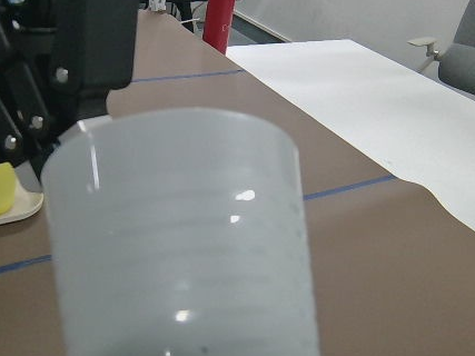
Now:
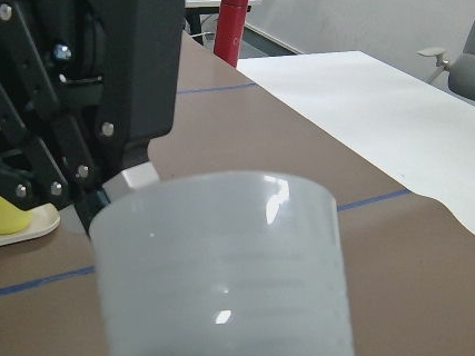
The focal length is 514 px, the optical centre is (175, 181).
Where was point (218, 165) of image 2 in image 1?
hidden
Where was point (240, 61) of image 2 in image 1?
[230, 48]
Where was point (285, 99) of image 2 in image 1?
[274, 86]
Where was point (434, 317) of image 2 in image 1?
[415, 300]
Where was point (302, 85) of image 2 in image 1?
[291, 72]
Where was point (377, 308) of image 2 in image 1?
[359, 291]
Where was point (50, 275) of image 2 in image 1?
[31, 257]
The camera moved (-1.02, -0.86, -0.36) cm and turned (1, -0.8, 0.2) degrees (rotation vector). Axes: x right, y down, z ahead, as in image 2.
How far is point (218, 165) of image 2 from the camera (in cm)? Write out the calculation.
Match in image 1: hidden, so can't triangulate
Depth by eye: about 75.8 cm
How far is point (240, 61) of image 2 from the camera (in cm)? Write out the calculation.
Match in image 1: (230, 48)
Lens distortion: small
With the camera's turn undone = (230, 48) rotated by (-1, 0.8, -0.2) degrees = (237, 57)
Disparity in y = 57 - 61 = -4 px, too small to triangulate
Depth by eye: about 145.3 cm
